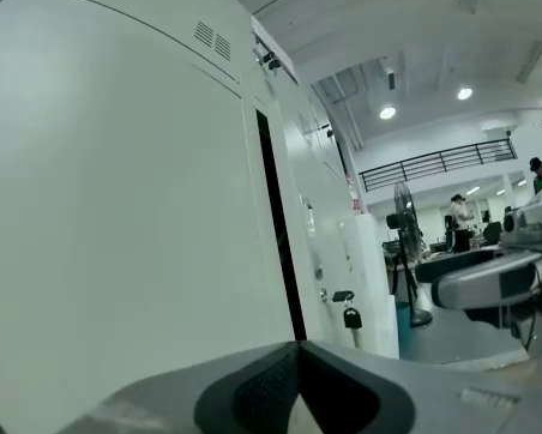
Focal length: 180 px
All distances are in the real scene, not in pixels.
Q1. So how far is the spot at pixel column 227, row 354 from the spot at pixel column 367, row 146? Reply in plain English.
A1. Straight line: 6950 millimeters.

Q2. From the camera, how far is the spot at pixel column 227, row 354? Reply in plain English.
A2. The depth is 112 millimeters.

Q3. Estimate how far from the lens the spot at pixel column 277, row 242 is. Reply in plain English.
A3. Somewhere near 208 millimeters.

